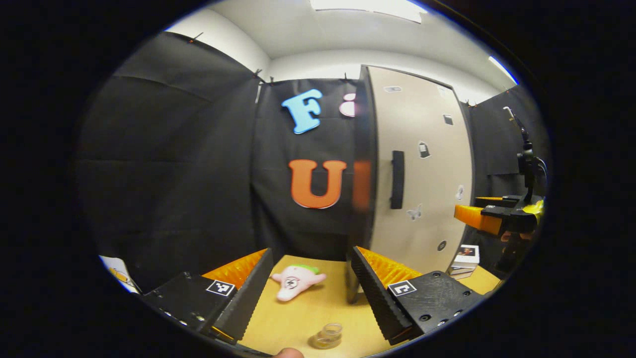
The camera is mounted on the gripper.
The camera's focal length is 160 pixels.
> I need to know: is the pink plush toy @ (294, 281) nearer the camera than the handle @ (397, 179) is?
nope
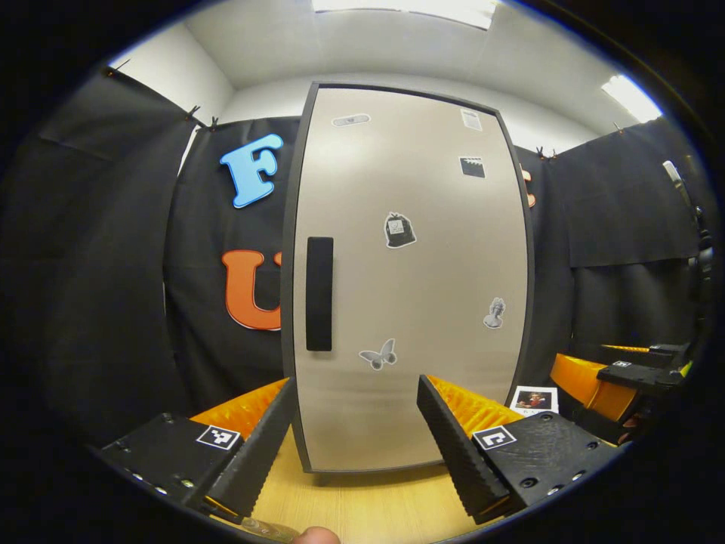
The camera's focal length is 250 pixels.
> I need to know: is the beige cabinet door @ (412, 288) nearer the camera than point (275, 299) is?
yep
